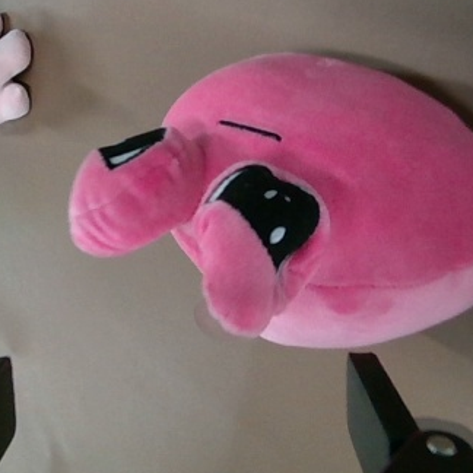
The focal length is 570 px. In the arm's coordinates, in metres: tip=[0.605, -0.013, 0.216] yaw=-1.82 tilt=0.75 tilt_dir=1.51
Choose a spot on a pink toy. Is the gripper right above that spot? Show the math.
Pink toy: at (333, 203)
Where the gripper would land: (250, 321)
Error right in the image ≈ 0.002 m
Error up in the image ≈ 0.028 m
Image right, in the arm's axes = (cos(yaw), sin(yaw)) = (cos(-1.82), sin(-1.82)) = (-0.247, -0.969)
Image up, in the arm's axes = (-sin(yaw), cos(yaw)) = (0.969, -0.247)
Move = error right × image right + error up × image up = 0.002 × (-0.247, -0.969) + 0.028 × (0.969, -0.247) = (0.027, -0.009) m
Goal = tip + move = (0.605, -0.013) + (0.027, -0.009) = (0.632, -0.022) m
Distance to move = √(0.027² + (-0.009)²) = 0.028 m
Lined up (within 0.02 m)? 0.028 ≥ 0.02, so no
